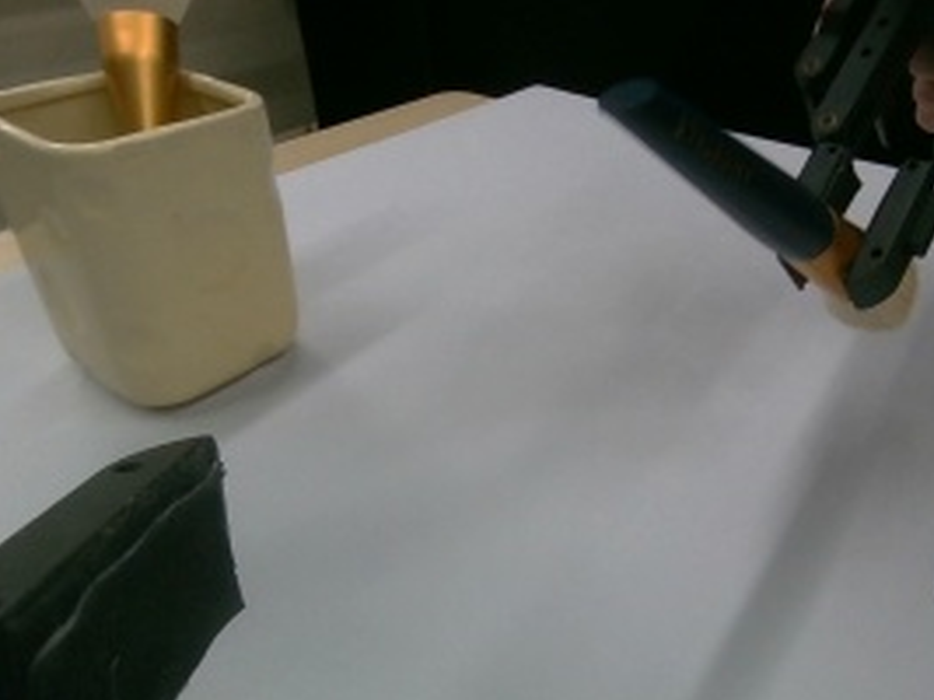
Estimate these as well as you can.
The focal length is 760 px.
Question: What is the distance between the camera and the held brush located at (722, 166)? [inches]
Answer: around 6.4 in

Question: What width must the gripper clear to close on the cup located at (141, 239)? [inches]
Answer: around 4.0 in

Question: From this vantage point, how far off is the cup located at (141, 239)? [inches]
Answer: around 10.1 in

